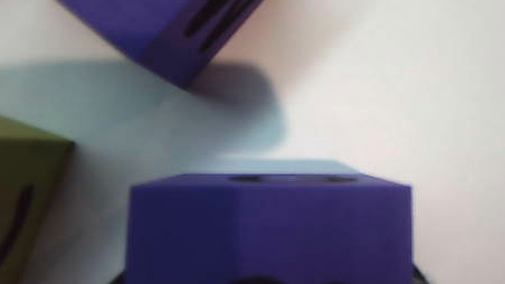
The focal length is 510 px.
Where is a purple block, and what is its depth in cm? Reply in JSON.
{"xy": [240, 258], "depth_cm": 8.2}
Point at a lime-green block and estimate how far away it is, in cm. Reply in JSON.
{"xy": [9, 161], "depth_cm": 10.4}
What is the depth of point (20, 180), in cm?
11.2
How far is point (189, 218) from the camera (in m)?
0.083
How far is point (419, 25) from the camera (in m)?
0.144
